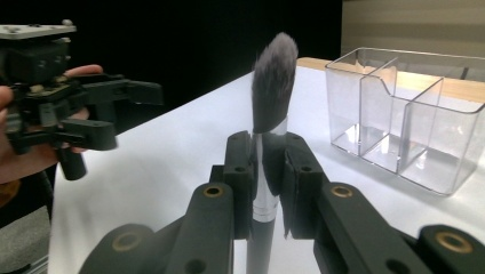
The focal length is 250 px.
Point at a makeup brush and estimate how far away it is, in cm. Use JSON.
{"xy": [275, 65], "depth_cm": 6.9}
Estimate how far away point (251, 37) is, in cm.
95.7
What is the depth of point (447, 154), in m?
0.191
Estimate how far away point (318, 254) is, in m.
0.072
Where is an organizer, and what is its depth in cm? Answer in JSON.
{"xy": [421, 142], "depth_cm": 20.3}
